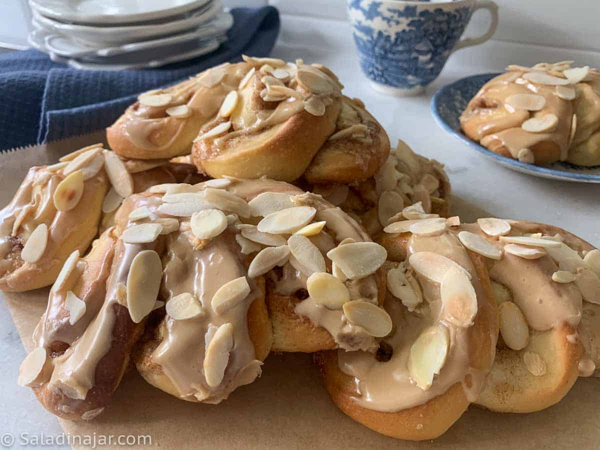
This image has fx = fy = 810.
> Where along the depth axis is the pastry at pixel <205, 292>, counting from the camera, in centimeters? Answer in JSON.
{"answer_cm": 29.0}
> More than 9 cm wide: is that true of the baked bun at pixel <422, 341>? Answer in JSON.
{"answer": false}
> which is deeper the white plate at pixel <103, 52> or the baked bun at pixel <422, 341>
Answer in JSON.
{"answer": "white plate"}
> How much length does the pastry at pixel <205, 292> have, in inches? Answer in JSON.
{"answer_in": 5.5}
